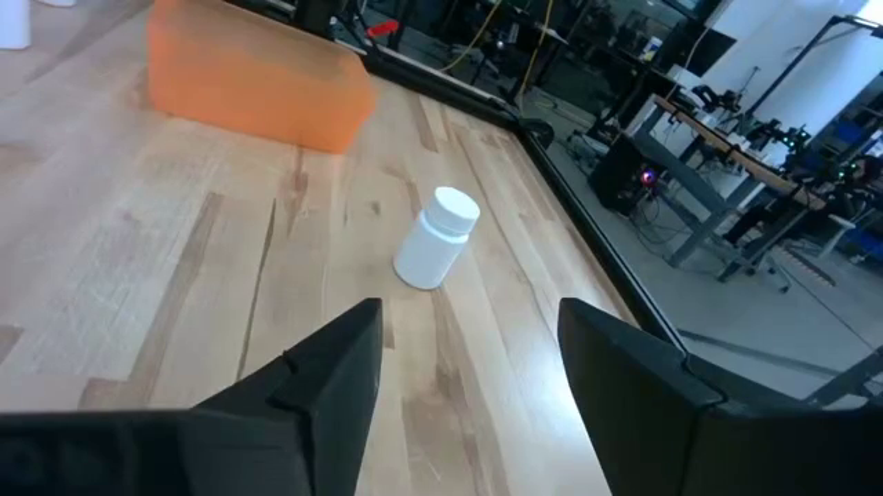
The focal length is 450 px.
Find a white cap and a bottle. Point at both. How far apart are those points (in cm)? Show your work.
White cap: pixel (451, 208), depth ≈ 30.1 cm
Bottle: pixel (436, 239), depth ≈ 31.2 cm
Offset in the image plane ≈ 2.3 cm
Depth offset = 31.2 - 30.1 = 1.1 cm
Straight-line distance = √(offset in the image plane² + depth offset²) = √(2.3² + 1.1²) = 2.5 cm
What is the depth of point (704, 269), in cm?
327.8
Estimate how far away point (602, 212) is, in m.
3.248
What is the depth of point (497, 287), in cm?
38.6
